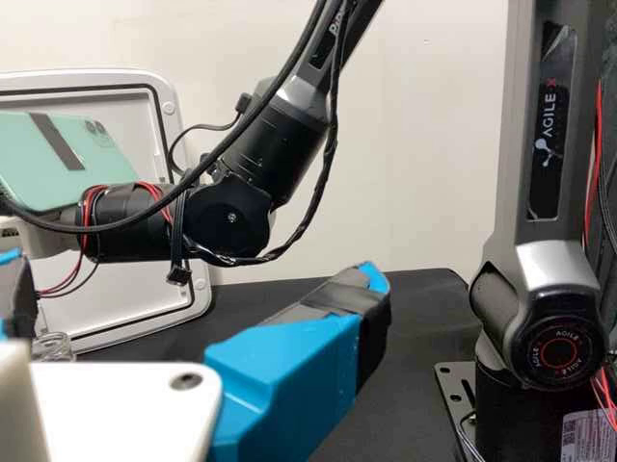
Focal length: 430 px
How much farther from the camera is pixel 446,249 than pixel 562,347? [centimeters] Roughly is fine. Number only. -> 48
How much farther from the camera is pixel 25,104 than pixel 559,173? [centimeters] Roughly is fine. Number only. -> 25
How much farther from the camera is pixel 76,38 than pixel 481,393? [centimeters] Roughly is fine. Number only. -> 31
Is pixel 145,348 less than 20 cm away from where the picture was taken? Write 1 for yes and 0 for no. -> 0
